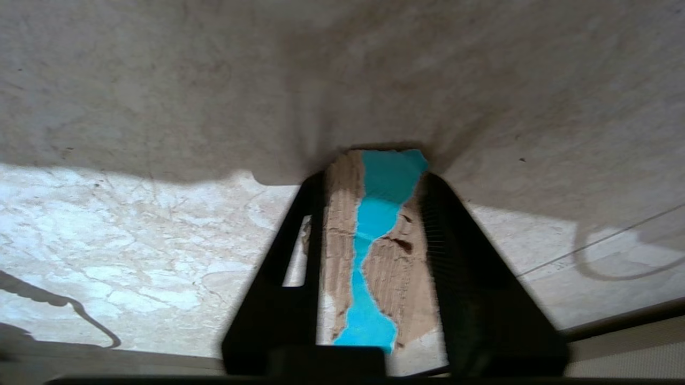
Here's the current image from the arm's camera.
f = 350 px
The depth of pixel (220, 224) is 148mm.
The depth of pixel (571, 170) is 123mm.
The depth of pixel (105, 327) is 265mm.
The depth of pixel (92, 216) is 143mm.
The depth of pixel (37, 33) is 81mm.
